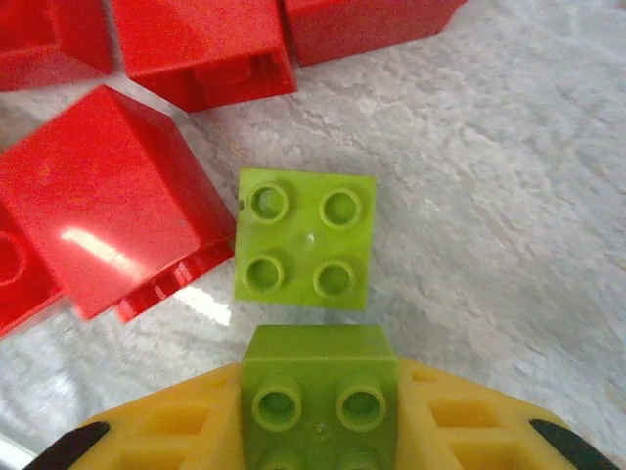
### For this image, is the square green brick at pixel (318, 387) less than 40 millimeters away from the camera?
no

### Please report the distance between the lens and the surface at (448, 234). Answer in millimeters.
105

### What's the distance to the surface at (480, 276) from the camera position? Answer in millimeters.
106

